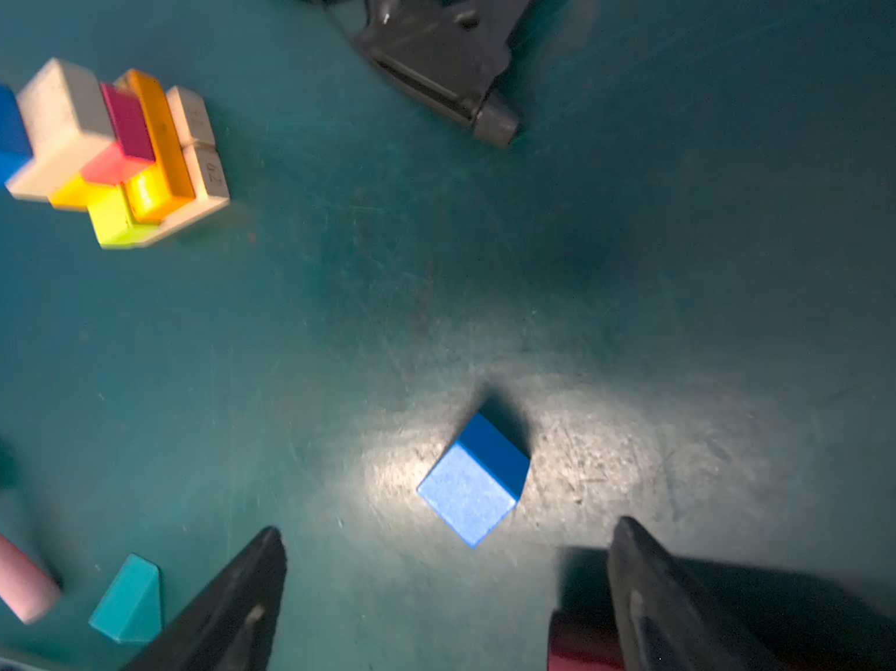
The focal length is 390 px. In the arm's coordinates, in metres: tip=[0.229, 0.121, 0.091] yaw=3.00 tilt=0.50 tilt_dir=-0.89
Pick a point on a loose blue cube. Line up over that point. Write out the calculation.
Loose blue cube: at (475, 478)
Spot straight below the gripper: (495, 432)
Offset right in the picture ≈ -0.004 m
Offset up in the picture ≈ -0.011 m
Picture right, in the arm's axes = (cos(yaw), sin(yaw)) = (cos(3.00), sin(3.00)) = (-0.990, 0.141)
Picture up, in the arm's axes = (-sin(yaw), cos(yaw)) = (-0.141, -0.990)
Move = offset right × picture right + offset up × picture up = -0.004 × (-0.990, 0.141) + (-0.011) × (-0.141, -0.990) = (0.006, 0.010) m
New position = tip + move = (0.229, 0.121) + (0.006, 0.010) = (0.235, 0.131) m
Length of the move = √(0.006² + 0.010²) = 0.012 m
Lined up to begin with (within 0.02 m)? 0.012 < 0.02, so yes
